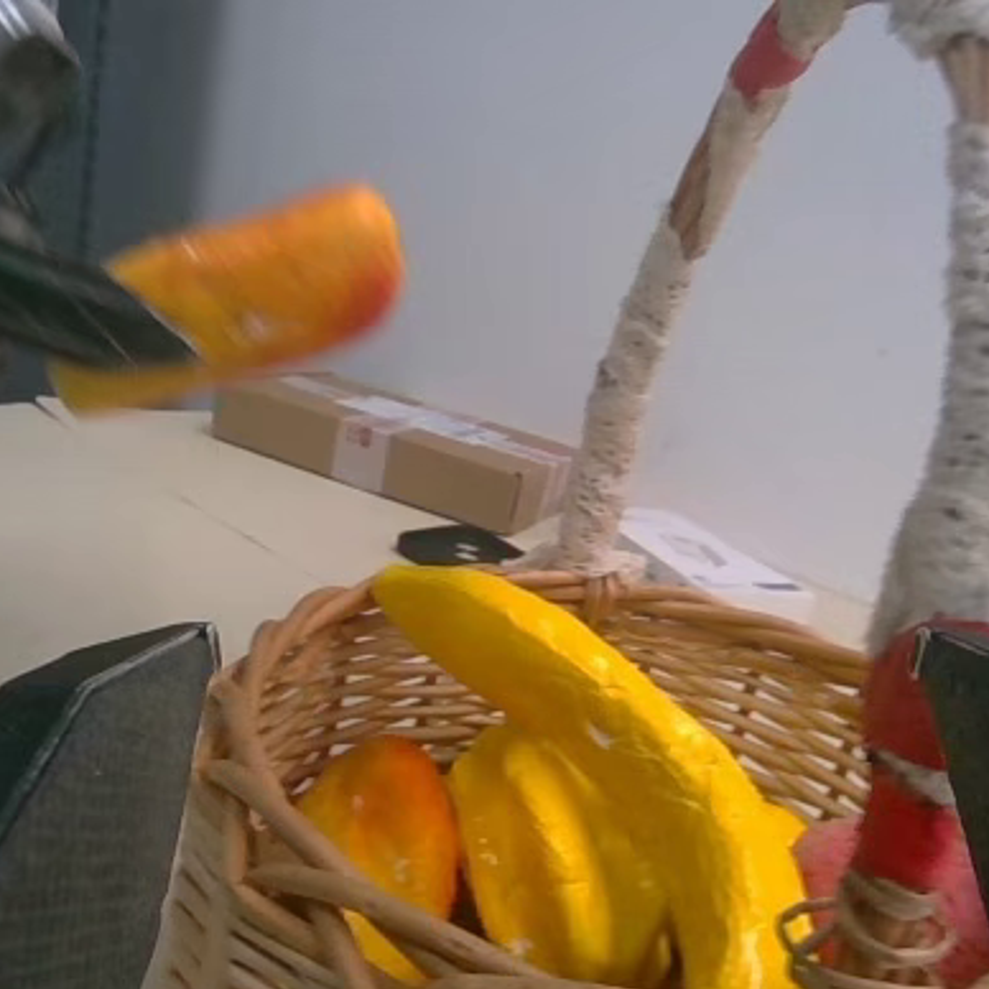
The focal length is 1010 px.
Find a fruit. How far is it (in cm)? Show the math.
Position in the image: (567, 893)
Edge pixels: (477, 906), (623, 833)
Size in the image = √((623 − 477)² + (906 − 833)²) = 163 px
Physical size ≈ 4.2 cm
Distance = focal length × physical size / size in the image = 1010 × 4.2 / 163 = 26.0 cm
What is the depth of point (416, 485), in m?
0.753
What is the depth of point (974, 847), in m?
0.090
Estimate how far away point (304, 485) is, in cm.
75.6
